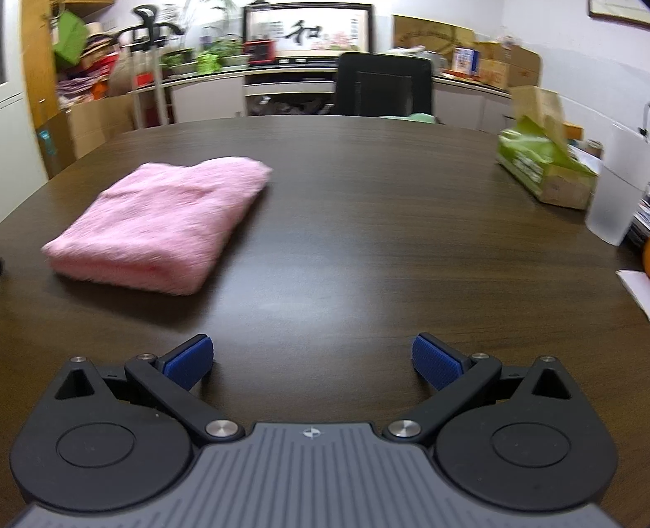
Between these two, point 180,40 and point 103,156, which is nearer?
point 103,156

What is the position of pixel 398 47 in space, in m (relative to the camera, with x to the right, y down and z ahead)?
(0.495, -1.433, 1.635)

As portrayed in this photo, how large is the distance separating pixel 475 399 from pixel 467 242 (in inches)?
7.40

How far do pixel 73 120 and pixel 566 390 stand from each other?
1.746 metres

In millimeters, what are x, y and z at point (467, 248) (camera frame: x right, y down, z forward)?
(113, -13, 227)

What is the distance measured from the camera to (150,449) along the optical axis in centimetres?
4.4

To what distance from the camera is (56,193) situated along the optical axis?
0.332 metres

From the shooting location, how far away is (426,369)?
0.388 feet

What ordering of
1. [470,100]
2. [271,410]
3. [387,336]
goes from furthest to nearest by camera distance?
[470,100], [387,336], [271,410]

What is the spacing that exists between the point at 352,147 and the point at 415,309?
0.978ft

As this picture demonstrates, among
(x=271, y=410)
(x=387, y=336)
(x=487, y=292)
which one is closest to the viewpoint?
(x=271, y=410)

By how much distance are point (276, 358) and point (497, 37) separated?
2091mm

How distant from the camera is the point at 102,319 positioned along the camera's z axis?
0.159m

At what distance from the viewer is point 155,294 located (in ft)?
0.592

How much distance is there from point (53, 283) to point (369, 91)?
136.0 cm

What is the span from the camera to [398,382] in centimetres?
13.9

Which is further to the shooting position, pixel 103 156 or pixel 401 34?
pixel 401 34

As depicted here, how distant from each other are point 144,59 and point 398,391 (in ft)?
6.685

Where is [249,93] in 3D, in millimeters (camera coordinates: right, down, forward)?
(-384, -876, 1384)

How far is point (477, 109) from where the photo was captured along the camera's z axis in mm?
1370

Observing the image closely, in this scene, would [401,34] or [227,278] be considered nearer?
[227,278]

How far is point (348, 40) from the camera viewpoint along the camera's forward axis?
63.84 inches

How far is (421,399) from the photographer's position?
131 mm
